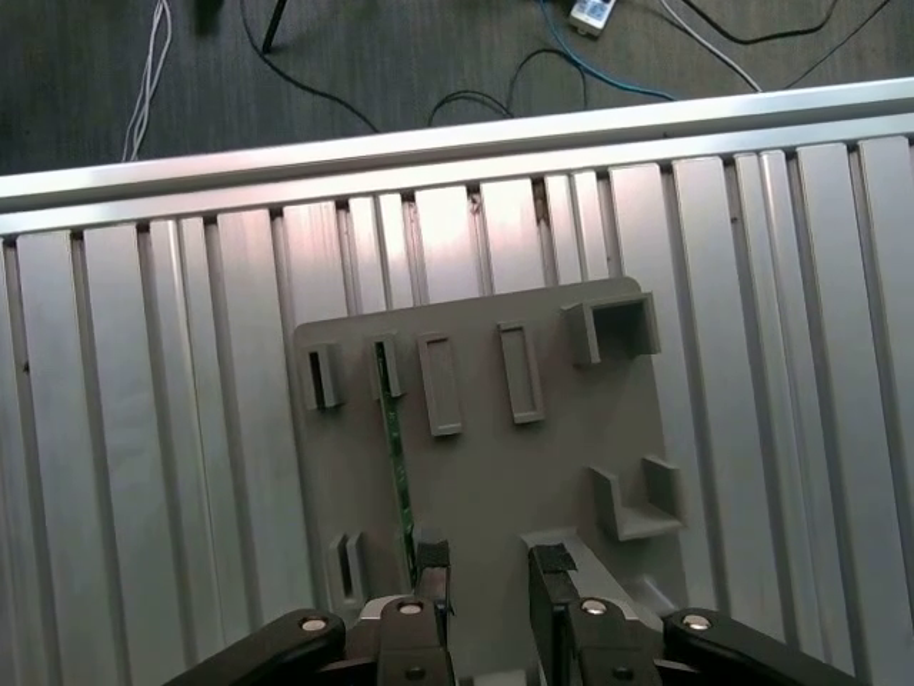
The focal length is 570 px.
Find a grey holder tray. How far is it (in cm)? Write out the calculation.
Location: (571, 472)
Edges: (313, 512), (662, 460)
Apparent size = √((662 − 313)² + (512 − 460)²) = 353 px
Real size ≈ 20.0 cm
Depth = focal length × real size / apparent size = 570 × 20.0 / 353 = 32.3 cm
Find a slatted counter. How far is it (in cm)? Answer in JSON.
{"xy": [143, 428], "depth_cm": 33.1}
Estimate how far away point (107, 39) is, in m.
1.174
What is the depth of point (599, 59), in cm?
120.0
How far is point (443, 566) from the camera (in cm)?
14.0
